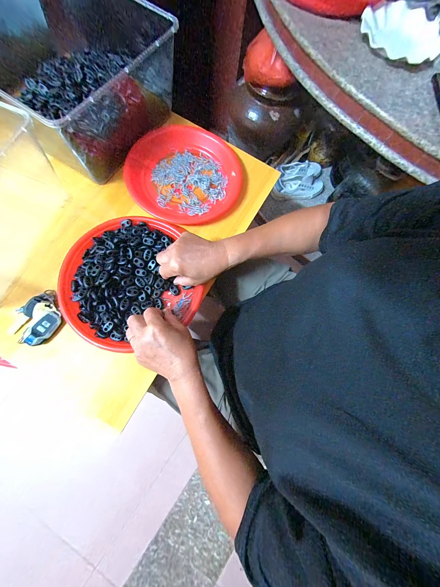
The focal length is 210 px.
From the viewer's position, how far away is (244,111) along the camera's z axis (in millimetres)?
832

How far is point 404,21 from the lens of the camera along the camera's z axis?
0.494 m

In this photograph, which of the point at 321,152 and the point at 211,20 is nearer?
the point at 211,20

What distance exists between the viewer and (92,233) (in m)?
0.387

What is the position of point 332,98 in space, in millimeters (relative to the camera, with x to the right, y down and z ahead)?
(263, -455, 492)

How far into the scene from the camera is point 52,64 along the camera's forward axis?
423mm

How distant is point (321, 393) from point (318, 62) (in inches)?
26.33

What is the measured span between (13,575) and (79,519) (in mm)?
222

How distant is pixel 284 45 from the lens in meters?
0.508

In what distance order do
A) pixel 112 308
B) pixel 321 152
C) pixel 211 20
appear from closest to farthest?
pixel 112 308 < pixel 211 20 < pixel 321 152

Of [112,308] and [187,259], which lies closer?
[187,259]

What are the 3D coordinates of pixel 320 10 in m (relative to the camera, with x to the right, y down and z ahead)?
(0.224, -0.630, 0.469)

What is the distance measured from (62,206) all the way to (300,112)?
859mm

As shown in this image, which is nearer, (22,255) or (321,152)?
(22,255)

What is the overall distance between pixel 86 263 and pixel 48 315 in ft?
0.343

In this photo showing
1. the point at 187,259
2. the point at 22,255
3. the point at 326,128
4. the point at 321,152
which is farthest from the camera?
the point at 321,152

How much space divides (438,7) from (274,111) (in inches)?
16.48

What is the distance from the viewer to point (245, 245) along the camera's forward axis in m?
0.345

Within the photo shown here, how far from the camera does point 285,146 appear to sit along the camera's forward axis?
0.925m

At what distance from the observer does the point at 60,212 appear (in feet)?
1.338

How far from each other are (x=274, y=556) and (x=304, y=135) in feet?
3.830

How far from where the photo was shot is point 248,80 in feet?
2.406

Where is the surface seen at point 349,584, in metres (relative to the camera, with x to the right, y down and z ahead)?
(0.092, 0.207, 0.150)
